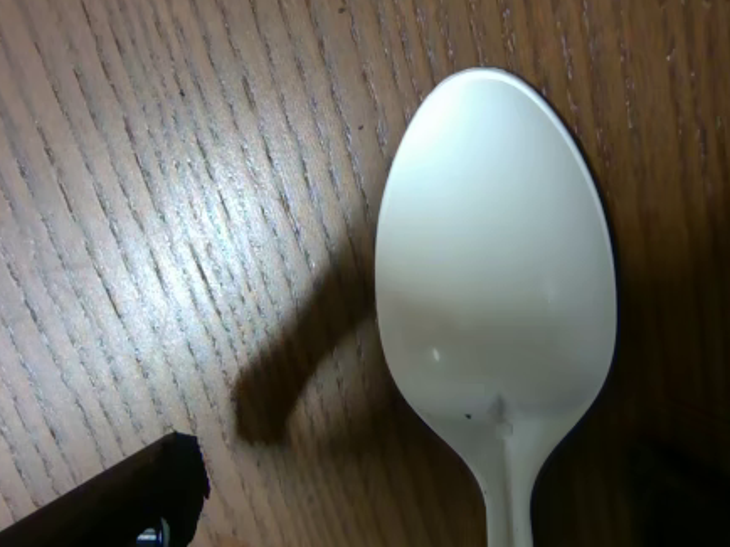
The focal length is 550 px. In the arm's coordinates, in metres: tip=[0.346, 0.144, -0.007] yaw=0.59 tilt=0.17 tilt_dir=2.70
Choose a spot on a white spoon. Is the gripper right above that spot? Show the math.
White spoon: pixel (497, 312)
Spot straight below the gripper: (407, 446)
Offset right in the picture ≈ 0.014 m
Offset up in the picture ≈ 0.028 m
Picture right, in the arm's axes = (cos(yaw), sin(yaw)) = (cos(0.59), sin(0.59)) = (0.831, 0.556)
Picture up, in the arm's axes = (-sin(yaw), cos(yaw)) = (-0.556, 0.831)
Move = offset right × picture right + offset up × picture up = 0.014 × (0.831, 0.556) + 0.028 × (-0.556, 0.831) = (-0.004, 0.031) m
Target = tip + move = (0.346, 0.144) + (-0.004, 0.031) = (0.342, 0.175) m
Length of the move = √((-0.004)² + 0.031²) = 0.031 m
Lined up (within 0.02 m)? 0.031 ≥ 0.02, so no
